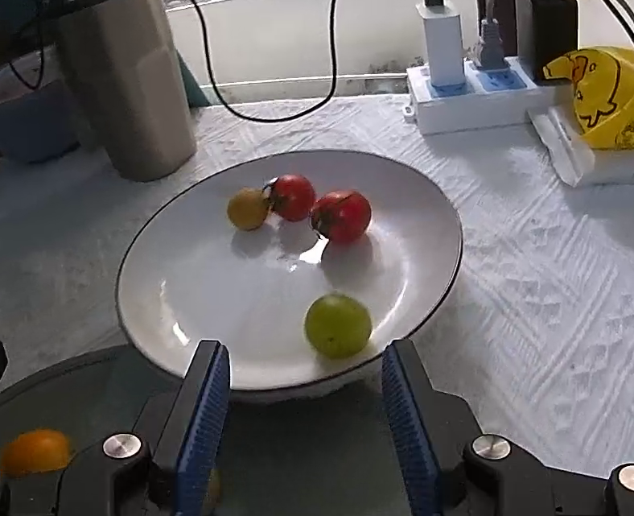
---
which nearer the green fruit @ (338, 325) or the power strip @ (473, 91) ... the green fruit
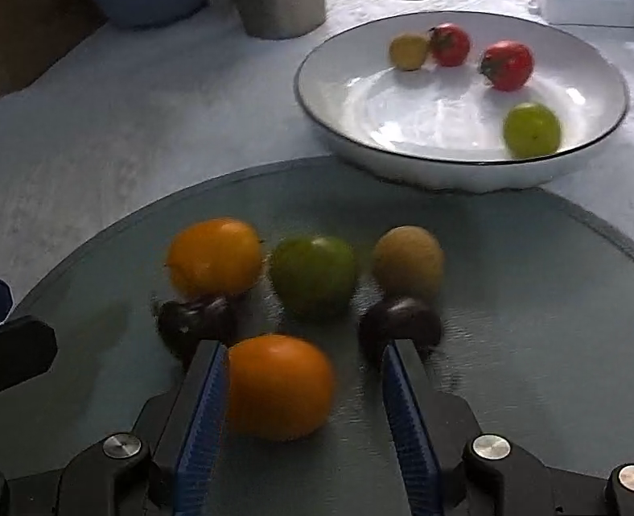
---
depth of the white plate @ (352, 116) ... 0.260m
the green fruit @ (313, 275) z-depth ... 0.168m
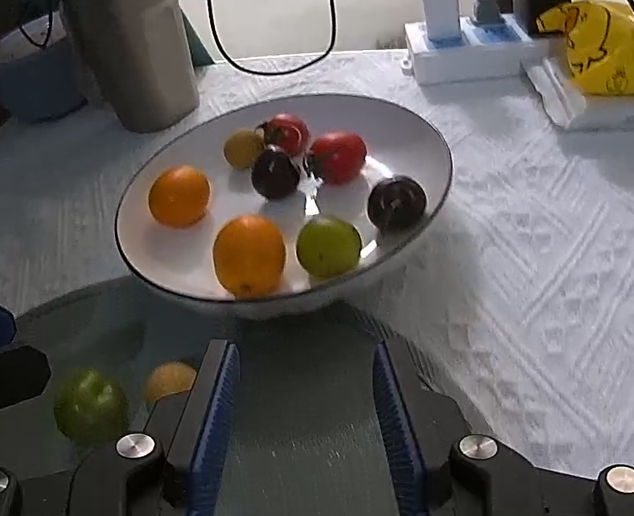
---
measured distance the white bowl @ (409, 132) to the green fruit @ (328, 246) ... 0.102m
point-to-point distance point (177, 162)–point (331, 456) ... 0.202m
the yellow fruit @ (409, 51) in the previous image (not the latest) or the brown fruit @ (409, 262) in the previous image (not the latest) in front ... the brown fruit
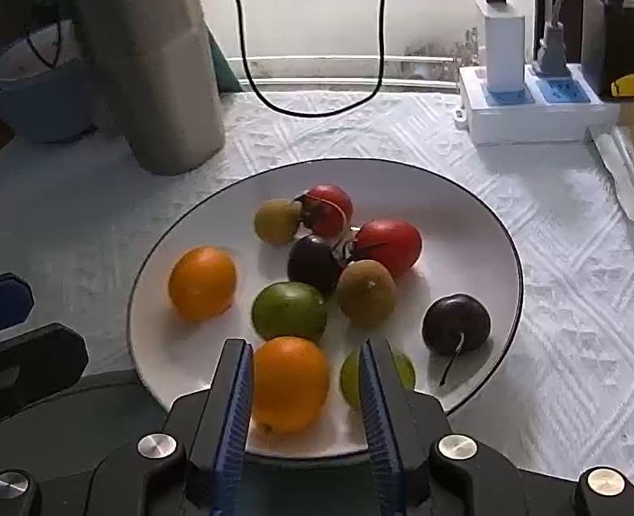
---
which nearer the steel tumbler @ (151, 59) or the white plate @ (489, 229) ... the white plate
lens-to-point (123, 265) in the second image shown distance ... 0.217m
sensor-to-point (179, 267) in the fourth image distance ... 0.227m
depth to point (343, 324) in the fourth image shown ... 0.223m
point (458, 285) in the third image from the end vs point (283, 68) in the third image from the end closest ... point (458, 285) in the third image from the end
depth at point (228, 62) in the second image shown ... 0.347m
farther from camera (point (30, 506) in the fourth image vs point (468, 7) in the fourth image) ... point (468, 7) in the fourth image
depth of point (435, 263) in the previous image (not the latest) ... 0.230m
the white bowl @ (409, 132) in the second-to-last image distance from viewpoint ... 0.271m
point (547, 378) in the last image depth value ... 0.194m
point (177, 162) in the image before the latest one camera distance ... 0.295m
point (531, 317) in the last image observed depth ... 0.217m
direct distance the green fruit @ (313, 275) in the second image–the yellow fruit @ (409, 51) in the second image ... 0.181m
